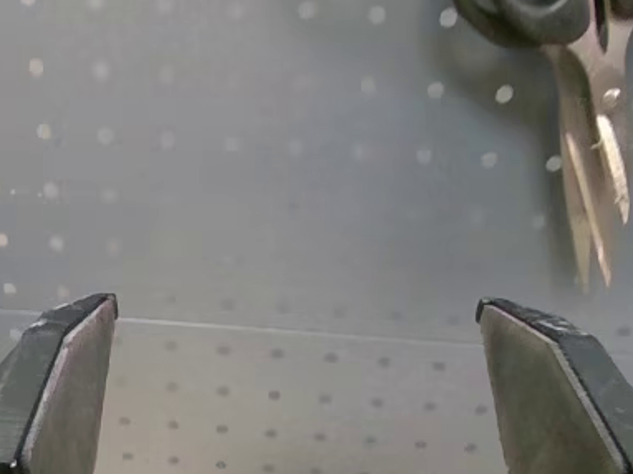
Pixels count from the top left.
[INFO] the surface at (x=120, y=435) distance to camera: 30.3 cm
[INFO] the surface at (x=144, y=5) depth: 22.2 cm
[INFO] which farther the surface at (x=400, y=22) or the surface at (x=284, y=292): the surface at (x=284, y=292)
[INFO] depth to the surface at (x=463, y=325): 28.0 cm
